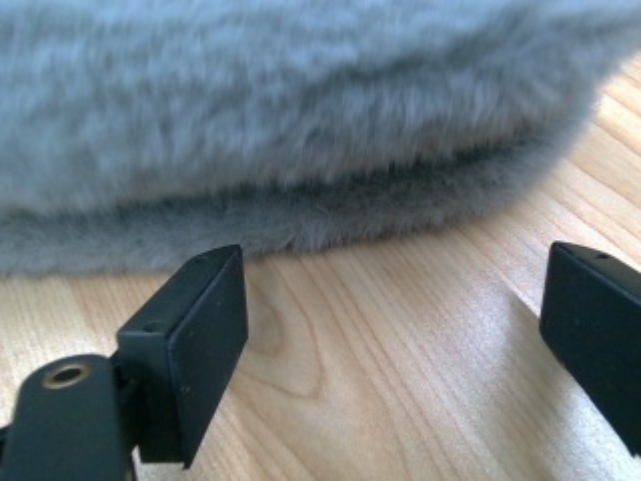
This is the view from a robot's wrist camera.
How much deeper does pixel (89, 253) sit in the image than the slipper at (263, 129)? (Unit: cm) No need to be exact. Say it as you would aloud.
two centimetres
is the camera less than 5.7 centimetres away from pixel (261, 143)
no
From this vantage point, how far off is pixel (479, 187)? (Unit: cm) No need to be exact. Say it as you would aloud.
ten centimetres
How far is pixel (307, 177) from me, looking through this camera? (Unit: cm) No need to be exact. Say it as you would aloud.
nine centimetres
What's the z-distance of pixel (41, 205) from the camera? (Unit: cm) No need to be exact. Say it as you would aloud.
nine centimetres
